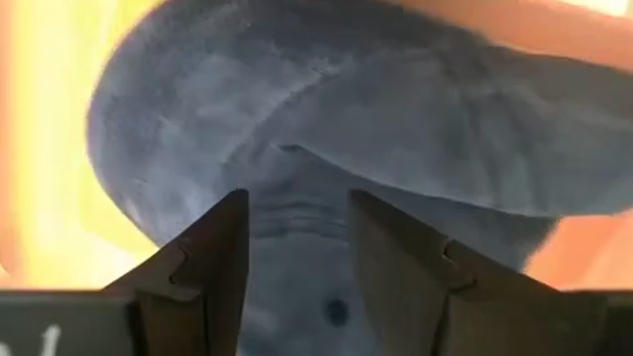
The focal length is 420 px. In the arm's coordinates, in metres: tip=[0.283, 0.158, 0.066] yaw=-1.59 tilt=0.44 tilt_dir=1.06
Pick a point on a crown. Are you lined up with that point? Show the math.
Crown: pixel (291, 178)
Going straight down, the gripper lands at: (308, 203)
Offset right in the image ≈ -0.005 m
Offset up in the image ≈ 0.006 m
Image right, in the arm's axes = (cos(yaw), sin(yaw)) = (cos(-1.59), sin(-1.59)) = (-0.019, -1.000)
Image up, in the arm's axes = (-sin(yaw), cos(yaw)) = (1.000, -0.019)
Move = offset right · image right + offset up · image up = -0.005 · (-0.019, -1.000) + 0.006 · (1.000, -0.019) = (0.006, 0.005) m
New position = tip + move = (0.283, 0.158) + (0.006, 0.005) = (0.289, 0.163) m
Length of the move = √(0.006² + 0.005²) = 0.008 m
Lined up (within 0.02 m)? 0.008 < 0.02, so yes
